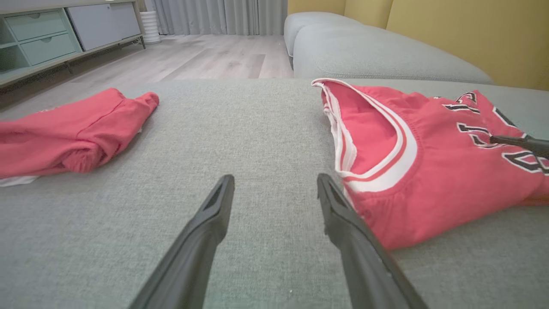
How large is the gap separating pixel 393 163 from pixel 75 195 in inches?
10.51

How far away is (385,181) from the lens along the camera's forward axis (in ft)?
0.478

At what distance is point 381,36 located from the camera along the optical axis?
0.869 meters

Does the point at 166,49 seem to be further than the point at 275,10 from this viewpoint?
No

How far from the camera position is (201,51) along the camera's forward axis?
226.6cm

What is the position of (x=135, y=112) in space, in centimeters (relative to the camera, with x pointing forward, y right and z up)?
(23.3, -15.7, 5.9)

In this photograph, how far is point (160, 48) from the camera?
241.7cm

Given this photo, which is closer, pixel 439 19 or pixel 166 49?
pixel 439 19

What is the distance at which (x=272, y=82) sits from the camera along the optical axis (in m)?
0.381

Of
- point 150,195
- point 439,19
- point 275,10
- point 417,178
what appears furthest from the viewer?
point 275,10

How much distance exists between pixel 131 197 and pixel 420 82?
477 millimetres

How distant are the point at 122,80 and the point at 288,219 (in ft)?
6.240

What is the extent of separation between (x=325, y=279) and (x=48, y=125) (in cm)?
27.1

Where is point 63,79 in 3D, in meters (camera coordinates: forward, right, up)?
(1.576, -1.683, 0.672)

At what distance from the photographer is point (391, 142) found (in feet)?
0.598

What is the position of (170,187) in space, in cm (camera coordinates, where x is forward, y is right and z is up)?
(18.2, -9.2, -2.1)

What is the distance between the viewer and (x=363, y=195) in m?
0.129

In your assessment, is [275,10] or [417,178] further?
[275,10]

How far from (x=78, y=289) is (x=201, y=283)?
0.128 m

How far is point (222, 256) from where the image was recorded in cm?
14.1

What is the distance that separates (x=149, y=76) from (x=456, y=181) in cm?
196.6

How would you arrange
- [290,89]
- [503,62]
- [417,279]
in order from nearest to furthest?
[417,279]
[290,89]
[503,62]

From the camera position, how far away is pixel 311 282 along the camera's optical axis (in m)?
0.131
